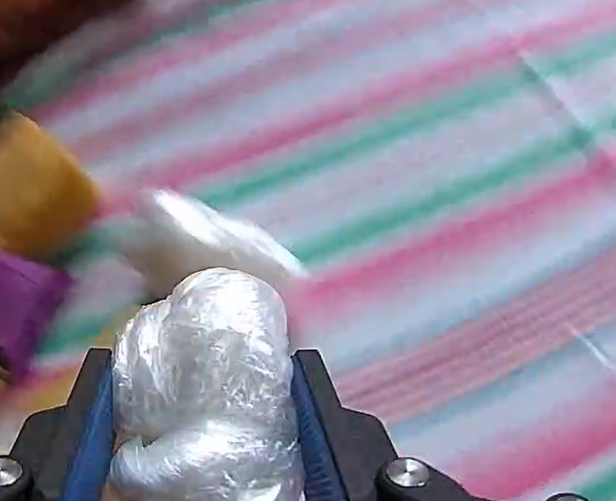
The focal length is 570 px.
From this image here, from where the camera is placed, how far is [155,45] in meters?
0.340

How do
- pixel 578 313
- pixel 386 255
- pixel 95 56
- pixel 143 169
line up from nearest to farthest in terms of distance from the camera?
1. pixel 578 313
2. pixel 386 255
3. pixel 143 169
4. pixel 95 56

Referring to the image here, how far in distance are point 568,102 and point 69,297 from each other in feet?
0.866

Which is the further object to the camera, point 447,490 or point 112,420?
point 112,420

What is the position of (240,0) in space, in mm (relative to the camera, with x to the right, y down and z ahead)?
(-41, -166, 348)

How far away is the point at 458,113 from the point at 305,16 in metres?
0.122

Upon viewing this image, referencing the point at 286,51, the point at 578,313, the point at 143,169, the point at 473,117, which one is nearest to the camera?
the point at 578,313

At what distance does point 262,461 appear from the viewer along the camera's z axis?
101 mm

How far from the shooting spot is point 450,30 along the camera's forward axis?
0.296 m

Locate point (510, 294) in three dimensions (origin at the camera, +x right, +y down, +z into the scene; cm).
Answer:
(8.1, 1.8, 21.4)

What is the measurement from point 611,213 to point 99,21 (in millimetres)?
329

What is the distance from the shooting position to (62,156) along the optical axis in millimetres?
257

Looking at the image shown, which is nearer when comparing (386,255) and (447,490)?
(447,490)

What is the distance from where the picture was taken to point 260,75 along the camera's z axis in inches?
12.01

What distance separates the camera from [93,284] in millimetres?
253

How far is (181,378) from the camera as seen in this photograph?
0.360 ft

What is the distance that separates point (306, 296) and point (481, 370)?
77mm

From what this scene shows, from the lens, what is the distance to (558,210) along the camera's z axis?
22.8 centimetres

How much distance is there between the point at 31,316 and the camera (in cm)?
23.7

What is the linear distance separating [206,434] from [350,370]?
0.115m

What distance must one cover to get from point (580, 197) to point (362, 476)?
0.637 feet

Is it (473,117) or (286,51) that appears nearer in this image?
(473,117)

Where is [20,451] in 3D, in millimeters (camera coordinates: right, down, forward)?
(-45, 34, 80)
